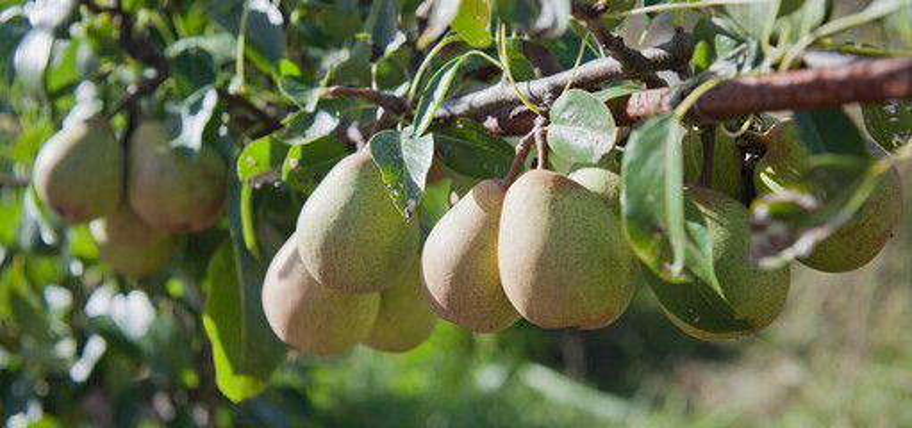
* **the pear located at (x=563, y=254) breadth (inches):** 2
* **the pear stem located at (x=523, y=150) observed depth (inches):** 23
